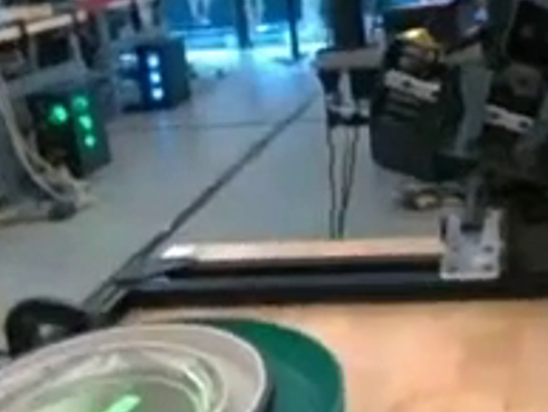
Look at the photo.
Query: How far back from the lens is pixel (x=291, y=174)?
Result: 183.6 in
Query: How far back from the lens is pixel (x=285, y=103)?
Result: 235.9 in
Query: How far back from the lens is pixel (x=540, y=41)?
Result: 23.9 in
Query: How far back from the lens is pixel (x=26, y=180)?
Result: 196.1 in
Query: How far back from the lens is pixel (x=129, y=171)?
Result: 206.5 in
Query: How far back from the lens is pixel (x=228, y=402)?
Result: 20.4 in
